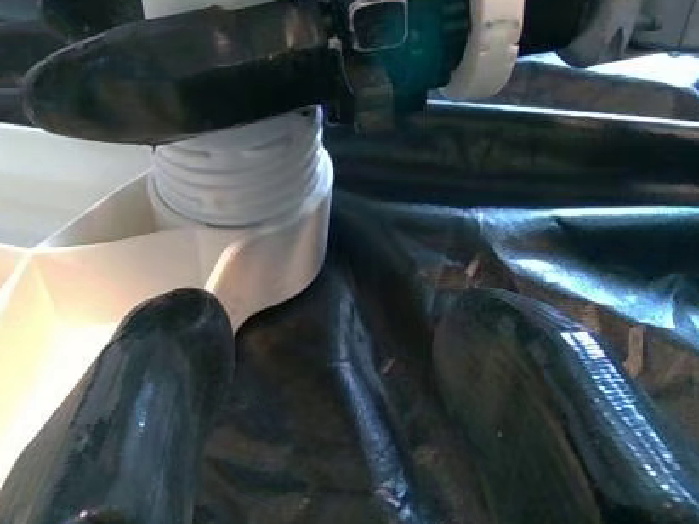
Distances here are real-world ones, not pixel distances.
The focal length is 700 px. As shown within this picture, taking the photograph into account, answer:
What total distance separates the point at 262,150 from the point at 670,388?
0.117 metres

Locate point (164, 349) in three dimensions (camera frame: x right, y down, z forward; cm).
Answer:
(-2.1, 1.0, 7.8)

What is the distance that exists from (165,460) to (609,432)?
0.042 meters

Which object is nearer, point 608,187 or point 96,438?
point 96,438

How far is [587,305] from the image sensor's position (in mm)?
199

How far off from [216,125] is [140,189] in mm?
55

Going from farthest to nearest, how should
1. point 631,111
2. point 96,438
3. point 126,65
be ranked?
point 631,111, point 126,65, point 96,438

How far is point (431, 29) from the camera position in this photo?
0.465 ft

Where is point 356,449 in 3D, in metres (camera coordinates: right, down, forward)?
(0.001, 0.043, 0.157)

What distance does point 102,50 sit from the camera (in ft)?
0.401

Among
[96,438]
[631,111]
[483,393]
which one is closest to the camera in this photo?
[96,438]

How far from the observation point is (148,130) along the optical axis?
129 millimetres

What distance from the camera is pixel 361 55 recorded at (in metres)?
0.135

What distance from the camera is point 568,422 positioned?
0.070 meters

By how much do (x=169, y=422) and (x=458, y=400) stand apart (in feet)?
0.141

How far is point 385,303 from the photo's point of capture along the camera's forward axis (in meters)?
0.193

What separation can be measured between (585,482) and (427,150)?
182 mm

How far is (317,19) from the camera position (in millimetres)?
133

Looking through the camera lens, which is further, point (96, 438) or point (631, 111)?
point (631, 111)

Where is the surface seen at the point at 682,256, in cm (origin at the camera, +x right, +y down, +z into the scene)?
(10.0, -0.2, 21.7)

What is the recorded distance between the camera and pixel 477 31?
0.471ft

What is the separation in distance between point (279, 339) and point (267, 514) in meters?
0.050

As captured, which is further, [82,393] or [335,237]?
[335,237]
